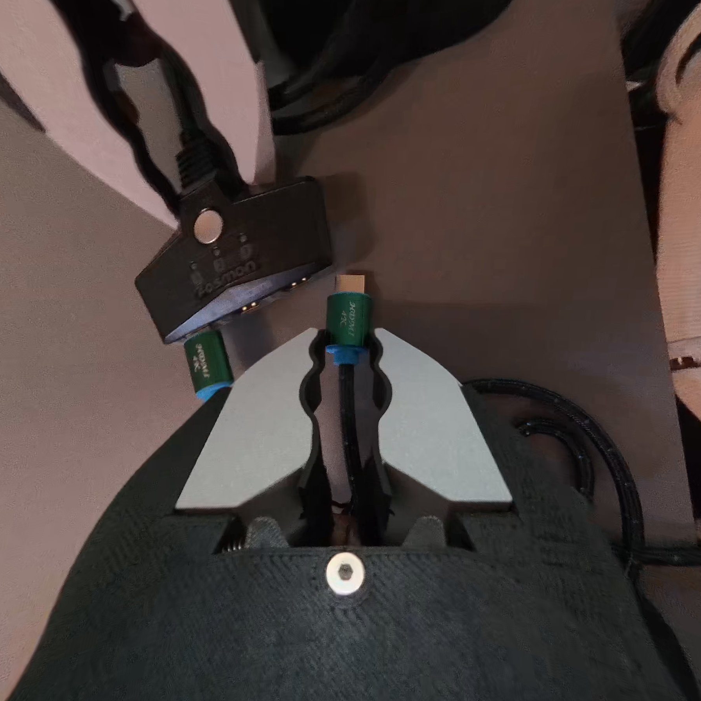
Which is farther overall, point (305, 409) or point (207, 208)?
point (207, 208)

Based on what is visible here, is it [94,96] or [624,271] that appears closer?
[94,96]

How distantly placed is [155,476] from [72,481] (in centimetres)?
16.7

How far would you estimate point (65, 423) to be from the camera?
17.9 cm

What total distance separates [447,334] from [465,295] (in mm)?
20

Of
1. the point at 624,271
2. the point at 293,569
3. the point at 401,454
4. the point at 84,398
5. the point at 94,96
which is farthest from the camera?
the point at 84,398

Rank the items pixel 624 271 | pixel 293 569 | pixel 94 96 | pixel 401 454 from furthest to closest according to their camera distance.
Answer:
pixel 624 271 > pixel 94 96 > pixel 401 454 > pixel 293 569

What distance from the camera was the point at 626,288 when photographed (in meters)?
0.139

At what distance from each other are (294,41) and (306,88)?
4.0 cm

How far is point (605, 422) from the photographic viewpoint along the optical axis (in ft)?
0.455

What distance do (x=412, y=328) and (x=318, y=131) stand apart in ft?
0.361

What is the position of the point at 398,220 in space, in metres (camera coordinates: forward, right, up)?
(0.154, 0.023, 0.063)

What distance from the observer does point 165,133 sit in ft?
0.569

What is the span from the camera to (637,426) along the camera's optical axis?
137 millimetres

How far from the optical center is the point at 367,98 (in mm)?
157

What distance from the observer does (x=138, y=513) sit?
61mm

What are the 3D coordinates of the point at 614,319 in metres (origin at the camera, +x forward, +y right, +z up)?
(0.139, 0.116, 0.013)

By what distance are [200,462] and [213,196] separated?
114 millimetres

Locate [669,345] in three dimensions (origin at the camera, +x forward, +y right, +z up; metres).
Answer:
(0.145, 0.146, 0.002)

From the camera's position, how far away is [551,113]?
0.473 feet

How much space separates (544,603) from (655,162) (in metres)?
0.204

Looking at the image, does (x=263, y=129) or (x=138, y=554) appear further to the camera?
(x=263, y=129)

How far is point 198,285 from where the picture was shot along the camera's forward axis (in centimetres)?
13.7
